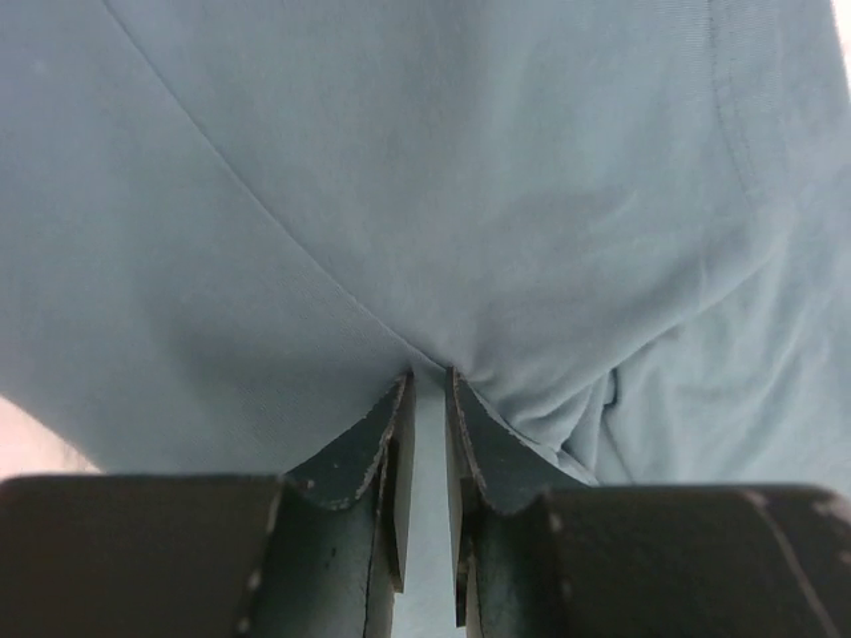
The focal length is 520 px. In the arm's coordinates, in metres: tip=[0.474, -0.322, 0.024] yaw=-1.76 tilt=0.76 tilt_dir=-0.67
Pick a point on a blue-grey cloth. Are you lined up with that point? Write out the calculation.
Blue-grey cloth: at (275, 205)
Spot straight below the gripper: (423, 383)
Offset right in the image ≈ -0.037 m
Offset up in the image ≈ 0.052 m
Image right, in the arm's axes = (cos(yaw), sin(yaw)) = (cos(-1.76), sin(-1.76)) = (-0.188, -0.982)
Image up, in the arm's axes = (-sin(yaw), cos(yaw)) = (0.982, -0.188)
Move = offset right * image right + offset up * image up = -0.037 * (-0.188, -0.982) + 0.052 * (0.982, -0.188) = (0.058, 0.027) m
New position = tip + move = (0.474, -0.322) + (0.058, 0.027) = (0.532, -0.295) m
Length of the move = sqrt(0.058^2 + 0.027^2) = 0.064 m
Lined up (within 0.02 m)? 0.064 >= 0.02, so no
